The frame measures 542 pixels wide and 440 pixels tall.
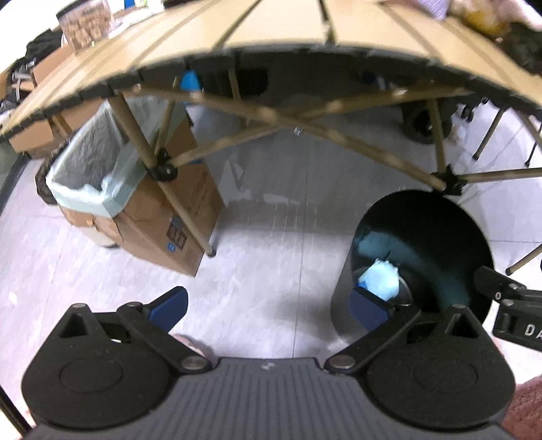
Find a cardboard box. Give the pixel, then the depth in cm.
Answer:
(174,218), 45.4 cm

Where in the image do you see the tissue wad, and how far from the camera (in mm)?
(379, 283), 491 mm

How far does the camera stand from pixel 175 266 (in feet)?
1.741

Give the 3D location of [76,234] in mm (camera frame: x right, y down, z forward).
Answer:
(-679, 27, 696)

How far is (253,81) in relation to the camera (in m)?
0.677

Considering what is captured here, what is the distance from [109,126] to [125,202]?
273 mm

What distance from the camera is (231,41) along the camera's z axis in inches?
4.29

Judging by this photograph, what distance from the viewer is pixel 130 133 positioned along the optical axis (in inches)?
10.41

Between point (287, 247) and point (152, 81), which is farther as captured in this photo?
point (287, 247)

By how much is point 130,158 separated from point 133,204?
69mm

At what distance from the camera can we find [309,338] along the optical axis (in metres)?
0.490

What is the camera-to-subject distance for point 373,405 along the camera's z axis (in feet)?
0.138

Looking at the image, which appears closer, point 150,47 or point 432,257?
point 150,47

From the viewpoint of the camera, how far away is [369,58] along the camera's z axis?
9.5 centimetres

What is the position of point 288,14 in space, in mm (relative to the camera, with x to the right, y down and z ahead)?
(14, -153, 133)

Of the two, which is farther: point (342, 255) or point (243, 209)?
point (243, 209)

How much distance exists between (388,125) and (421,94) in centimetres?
69.1

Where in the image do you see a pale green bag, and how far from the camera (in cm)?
(81, 193), 29.2 cm

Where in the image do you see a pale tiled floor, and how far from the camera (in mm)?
(271, 237), 614 mm

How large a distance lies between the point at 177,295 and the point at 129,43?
22.6 centimetres

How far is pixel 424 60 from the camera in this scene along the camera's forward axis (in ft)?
0.289
